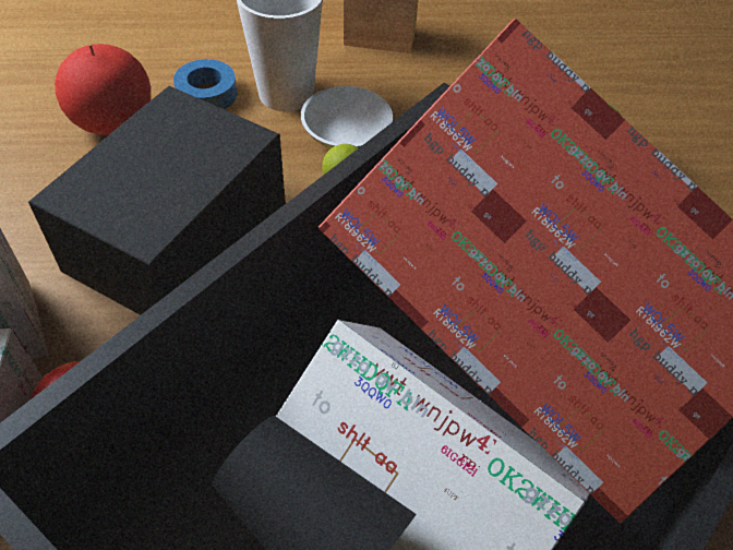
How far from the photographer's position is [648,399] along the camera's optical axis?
379mm

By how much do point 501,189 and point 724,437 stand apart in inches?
7.93

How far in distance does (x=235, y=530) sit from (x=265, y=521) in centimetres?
12.2

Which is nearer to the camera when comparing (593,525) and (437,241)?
(437,241)

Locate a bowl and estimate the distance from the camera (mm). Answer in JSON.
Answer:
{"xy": [345, 116], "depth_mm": 707}

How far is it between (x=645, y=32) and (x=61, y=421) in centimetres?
70.8

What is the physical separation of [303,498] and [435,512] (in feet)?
0.262

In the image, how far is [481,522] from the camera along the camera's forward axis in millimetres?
387

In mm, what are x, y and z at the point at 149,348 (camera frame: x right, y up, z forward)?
(-121, -41, 427)

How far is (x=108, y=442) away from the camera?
44.7cm

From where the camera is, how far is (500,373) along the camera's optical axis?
390 mm

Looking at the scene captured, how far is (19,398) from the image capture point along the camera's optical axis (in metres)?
0.480

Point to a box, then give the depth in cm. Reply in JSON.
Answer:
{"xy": [160, 198], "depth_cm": 53.3}

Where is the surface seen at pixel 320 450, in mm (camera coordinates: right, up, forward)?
(-23, -88, 382)

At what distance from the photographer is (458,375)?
0.541 metres

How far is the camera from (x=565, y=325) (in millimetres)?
384

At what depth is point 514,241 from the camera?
0.387 meters
